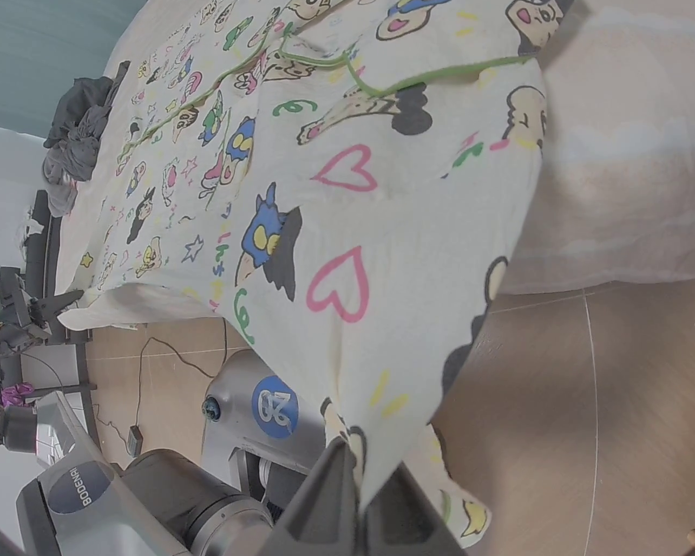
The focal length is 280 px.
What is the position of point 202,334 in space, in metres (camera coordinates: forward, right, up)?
(0.910, -0.512, -0.195)

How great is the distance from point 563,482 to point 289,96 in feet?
2.280

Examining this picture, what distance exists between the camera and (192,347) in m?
0.933

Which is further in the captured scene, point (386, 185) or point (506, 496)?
point (506, 496)

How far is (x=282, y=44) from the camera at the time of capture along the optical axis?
152 mm

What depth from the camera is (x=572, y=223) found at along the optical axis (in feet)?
0.432

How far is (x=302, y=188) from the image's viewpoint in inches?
3.79

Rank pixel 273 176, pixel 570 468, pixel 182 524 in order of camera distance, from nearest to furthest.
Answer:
pixel 273 176 → pixel 182 524 → pixel 570 468

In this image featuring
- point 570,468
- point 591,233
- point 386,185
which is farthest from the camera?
point 570,468

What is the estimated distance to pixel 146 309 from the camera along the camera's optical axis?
0.406 meters

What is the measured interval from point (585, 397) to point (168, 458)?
669mm

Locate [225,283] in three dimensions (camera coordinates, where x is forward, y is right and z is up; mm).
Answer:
(132, -60, -3)

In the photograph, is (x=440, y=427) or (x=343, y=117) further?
(x=440, y=427)

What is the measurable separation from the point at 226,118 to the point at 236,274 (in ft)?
0.456

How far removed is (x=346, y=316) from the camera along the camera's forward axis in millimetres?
78

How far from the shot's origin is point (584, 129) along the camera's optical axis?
0.100m

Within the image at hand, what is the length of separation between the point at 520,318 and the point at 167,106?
24.91 inches

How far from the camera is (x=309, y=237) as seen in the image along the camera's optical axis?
0.089m

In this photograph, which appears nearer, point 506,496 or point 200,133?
point 200,133

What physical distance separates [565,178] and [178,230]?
247 millimetres

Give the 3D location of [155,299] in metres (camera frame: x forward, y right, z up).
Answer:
(0.349, -0.272, -0.028)

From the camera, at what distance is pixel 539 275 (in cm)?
18.6

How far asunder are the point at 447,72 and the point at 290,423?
1.379 feet
